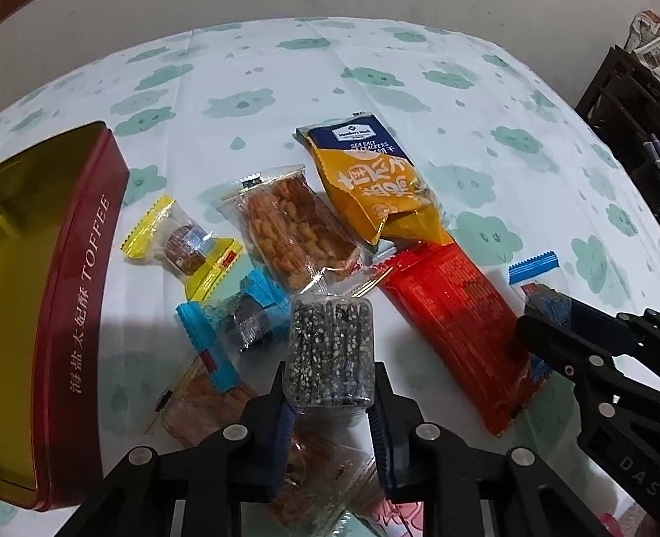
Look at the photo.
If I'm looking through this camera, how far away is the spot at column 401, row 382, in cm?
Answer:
14.9 cm.
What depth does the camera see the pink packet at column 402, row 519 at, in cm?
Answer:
9.7 cm.
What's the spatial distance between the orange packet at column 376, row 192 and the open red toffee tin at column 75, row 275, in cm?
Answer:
16.0 cm.
